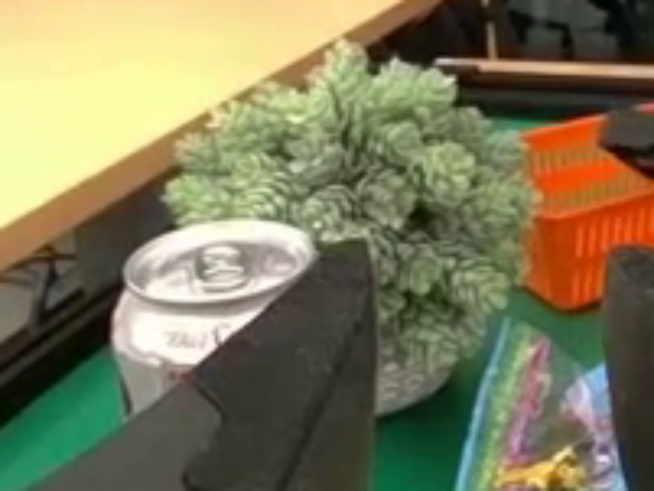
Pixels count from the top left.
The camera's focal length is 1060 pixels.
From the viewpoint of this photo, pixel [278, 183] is 15.2 inches away.
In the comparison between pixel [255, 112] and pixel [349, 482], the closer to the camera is pixel [349, 482].
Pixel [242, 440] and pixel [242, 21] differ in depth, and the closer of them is pixel [242, 440].
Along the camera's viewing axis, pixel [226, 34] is 40.8 inches out.
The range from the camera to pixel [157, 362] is 11.3 inches.
